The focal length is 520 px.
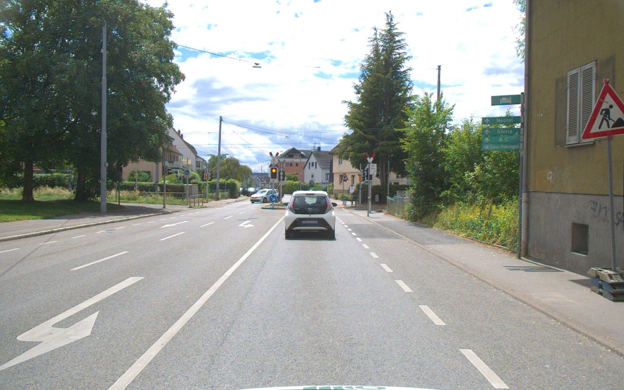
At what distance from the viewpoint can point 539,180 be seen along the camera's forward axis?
11.1 meters

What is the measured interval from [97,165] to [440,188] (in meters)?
20.3

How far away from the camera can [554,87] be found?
34.5 ft

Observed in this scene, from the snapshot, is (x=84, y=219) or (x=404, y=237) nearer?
(x=404, y=237)

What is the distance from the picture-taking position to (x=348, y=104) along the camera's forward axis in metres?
52.9

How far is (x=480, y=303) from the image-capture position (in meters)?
7.31

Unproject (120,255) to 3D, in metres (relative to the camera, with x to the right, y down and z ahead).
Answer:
(-4.52, 1.39, 12.06)

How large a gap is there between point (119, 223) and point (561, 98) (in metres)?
19.9

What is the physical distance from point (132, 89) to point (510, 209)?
2454 centimetres

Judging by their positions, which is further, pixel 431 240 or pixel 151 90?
pixel 151 90

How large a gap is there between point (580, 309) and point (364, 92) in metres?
47.6

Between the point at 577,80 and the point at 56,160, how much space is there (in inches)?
1102

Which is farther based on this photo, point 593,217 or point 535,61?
point 535,61

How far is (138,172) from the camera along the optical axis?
7529 centimetres

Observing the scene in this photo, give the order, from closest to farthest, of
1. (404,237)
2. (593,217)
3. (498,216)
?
(593,217), (498,216), (404,237)

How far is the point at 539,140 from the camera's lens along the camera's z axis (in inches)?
439

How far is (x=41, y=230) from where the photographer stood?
60.7 feet

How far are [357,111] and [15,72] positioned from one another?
3713 centimetres

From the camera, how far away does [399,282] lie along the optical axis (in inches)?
347

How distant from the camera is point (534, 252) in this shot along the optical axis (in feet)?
37.2

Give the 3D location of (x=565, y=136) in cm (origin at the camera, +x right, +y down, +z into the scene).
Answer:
(477, -101, 1007)

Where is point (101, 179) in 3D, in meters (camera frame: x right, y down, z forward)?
(-13.57, -0.76, 33.02)

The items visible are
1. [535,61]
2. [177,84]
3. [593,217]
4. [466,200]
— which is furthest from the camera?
[177,84]
